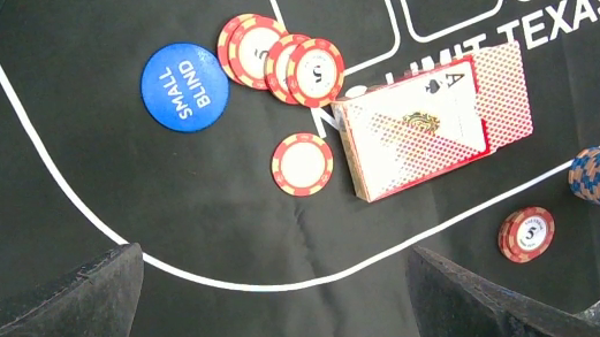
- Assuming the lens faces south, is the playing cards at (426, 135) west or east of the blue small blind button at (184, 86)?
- west
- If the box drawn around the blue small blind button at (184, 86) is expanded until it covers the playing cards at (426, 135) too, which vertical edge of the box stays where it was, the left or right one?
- left
